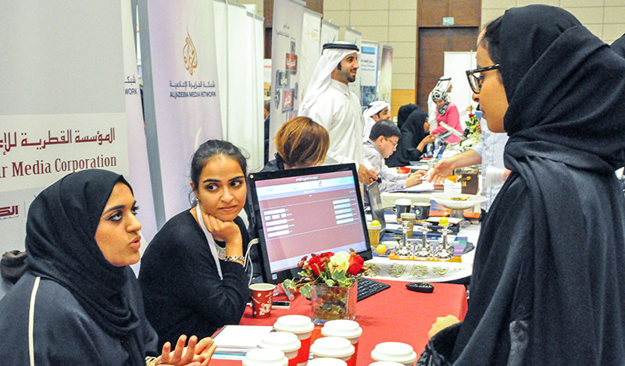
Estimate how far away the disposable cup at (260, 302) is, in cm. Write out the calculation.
Edge pixels: (262, 283), (262, 318)
Physical size ≈ 11.2 cm
Apparent size = 318 - 283 = 35 px
Focal length ≈ 640 px
Distance = focal length * physical size / apparent size = 640 * 11.2 / 35 = 204.8 cm
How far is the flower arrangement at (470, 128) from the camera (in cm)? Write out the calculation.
Edge pixels: (475, 110), (467, 150)
Physical size ≈ 37.2 cm
Apparent size = sqrt((475 - 467)^2 + (150 - 110)^2) = 41 px
Distance = focal length * physical size / apparent size = 640 * 37.2 / 41 = 580.7 cm
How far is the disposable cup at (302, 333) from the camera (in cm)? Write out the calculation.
Edge pixels: (293, 314), (293, 365)
Physical size ≈ 12.3 cm
Apparent size = 365 - 314 = 51 px
Distance = focal length * physical size / apparent size = 640 * 12.3 / 51 = 154.4 cm
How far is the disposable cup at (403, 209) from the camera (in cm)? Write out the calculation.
Edge pixels: (400, 198), (400, 221)
Physical size ≈ 12.8 cm
Apparent size = 221 - 198 = 23 px
Distance = focal length * physical size / apparent size = 640 * 12.8 / 23 = 356.2 cm
